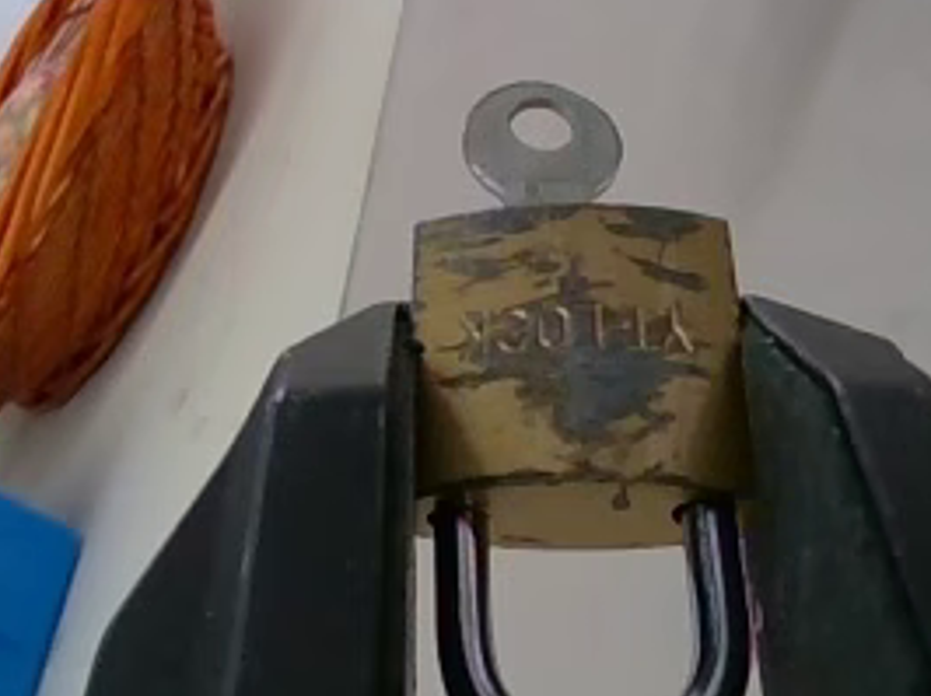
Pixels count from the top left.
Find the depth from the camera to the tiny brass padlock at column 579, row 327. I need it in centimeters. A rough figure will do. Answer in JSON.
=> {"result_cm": 9}
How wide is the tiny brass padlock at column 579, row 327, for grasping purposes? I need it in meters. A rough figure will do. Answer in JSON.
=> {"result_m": 0.02}
